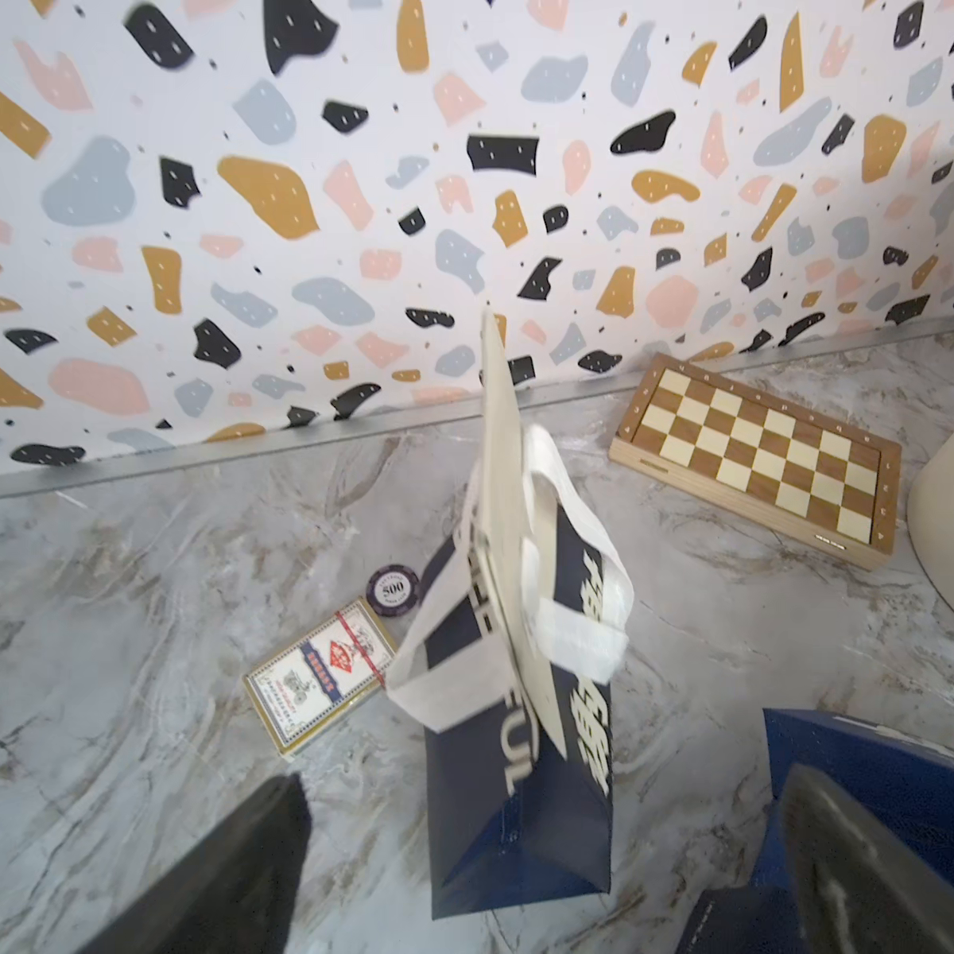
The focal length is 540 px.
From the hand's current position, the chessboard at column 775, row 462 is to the right.
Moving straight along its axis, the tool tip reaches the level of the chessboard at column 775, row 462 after 0.355 m.
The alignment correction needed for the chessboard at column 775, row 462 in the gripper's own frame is 0.195 m to the right and 0.093 m down.
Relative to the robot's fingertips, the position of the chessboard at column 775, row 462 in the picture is higher.
